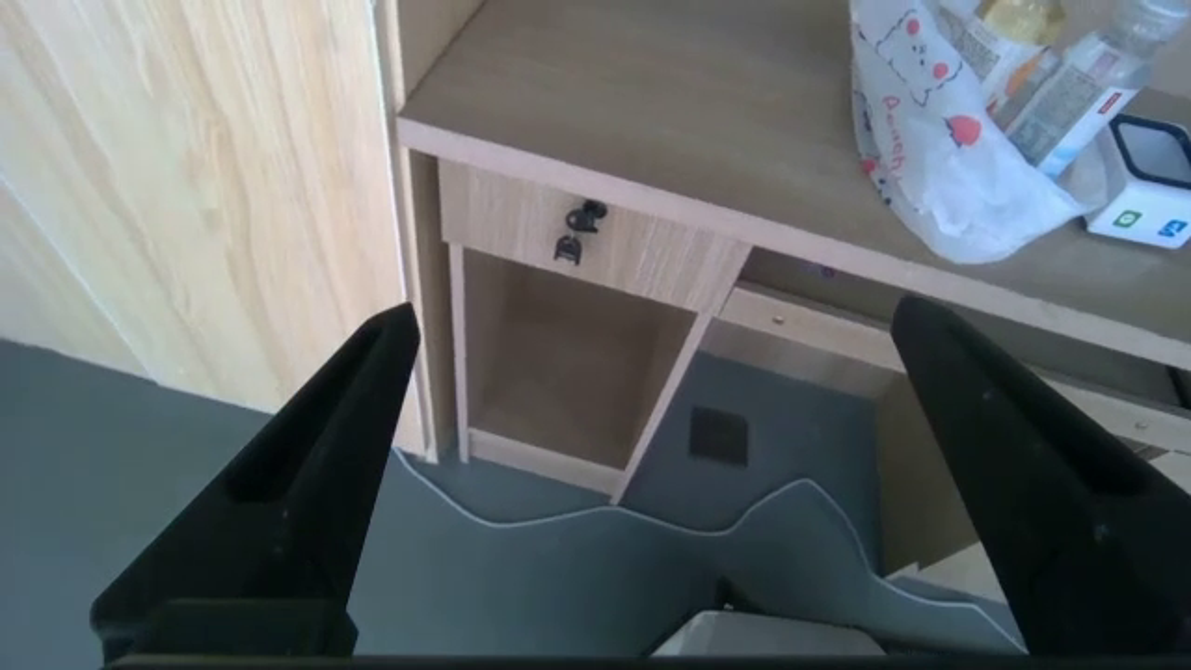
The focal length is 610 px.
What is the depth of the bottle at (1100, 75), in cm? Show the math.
True size ≈ 6.4 cm
Edge pixels: (1070, 47), (1127, 101)
Size in pixels = √((1127 - 1070)² + (101 - 47)²) = 79 px
Distance = focal length × true size / size in pixels = 610 × 6.4 / 79 = 49.4 cm
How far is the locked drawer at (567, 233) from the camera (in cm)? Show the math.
True size ≈ 28.7 cm
Edge pixels: (441, 198), (733, 281)
Size in pixels = √((733 - 441)² + (281 - 198)²) = 304 px
Distance = focal length × true size / size in pixels = 610 × 28.7 / 304 = 57.6 cm
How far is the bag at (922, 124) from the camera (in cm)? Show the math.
True size ≈ 22.8 cm
Edge pixels: (851, 37), (1022, 245)
Size in pixels = √((1022 - 851)² + (245 - 37)²) = 269 px
Distance = focal length × true size / size in pixels = 610 × 22.8 / 269 = 51.7 cm
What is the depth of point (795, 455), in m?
1.199
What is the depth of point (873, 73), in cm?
52.1
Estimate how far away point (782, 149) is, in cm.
56.7
